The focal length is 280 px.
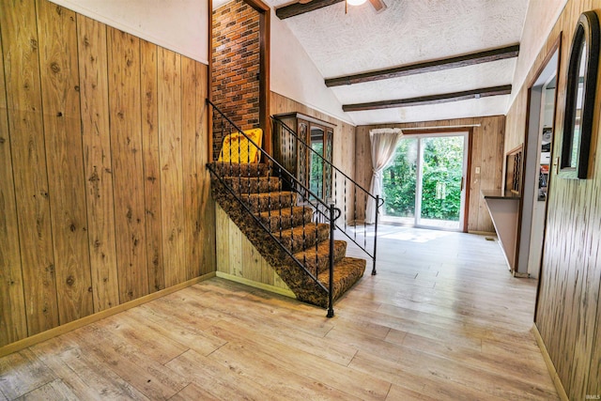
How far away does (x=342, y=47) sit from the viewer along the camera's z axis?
15.0 ft

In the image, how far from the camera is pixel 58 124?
2016 millimetres

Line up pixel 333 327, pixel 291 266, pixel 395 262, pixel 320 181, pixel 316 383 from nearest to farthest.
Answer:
pixel 316 383 < pixel 333 327 < pixel 291 266 < pixel 395 262 < pixel 320 181

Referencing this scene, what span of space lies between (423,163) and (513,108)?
212 cm

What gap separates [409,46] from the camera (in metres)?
4.26

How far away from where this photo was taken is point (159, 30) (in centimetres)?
257

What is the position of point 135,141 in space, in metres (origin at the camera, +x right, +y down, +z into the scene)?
(-1.46, -0.52, 2.47)

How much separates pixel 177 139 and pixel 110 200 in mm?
844

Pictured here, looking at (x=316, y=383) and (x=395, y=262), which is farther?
(x=395, y=262)

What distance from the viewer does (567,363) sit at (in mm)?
1438

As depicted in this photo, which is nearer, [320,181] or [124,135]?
[124,135]

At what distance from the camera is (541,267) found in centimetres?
204

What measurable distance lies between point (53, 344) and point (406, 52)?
17.5 ft

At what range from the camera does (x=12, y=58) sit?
70.4 inches

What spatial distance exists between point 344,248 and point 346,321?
110 centimetres

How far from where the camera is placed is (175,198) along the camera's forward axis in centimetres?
282

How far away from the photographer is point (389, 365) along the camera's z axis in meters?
1.74

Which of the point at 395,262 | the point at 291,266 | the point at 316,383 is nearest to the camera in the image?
the point at 316,383

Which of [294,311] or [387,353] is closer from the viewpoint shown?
[387,353]

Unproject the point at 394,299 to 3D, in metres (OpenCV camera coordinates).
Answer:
(0.91, 0.95, 2.69)

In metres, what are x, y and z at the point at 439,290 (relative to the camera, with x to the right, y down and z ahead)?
(1.43, 0.93, 2.89)

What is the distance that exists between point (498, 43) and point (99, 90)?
4876mm

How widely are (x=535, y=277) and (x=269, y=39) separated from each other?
14.8 feet
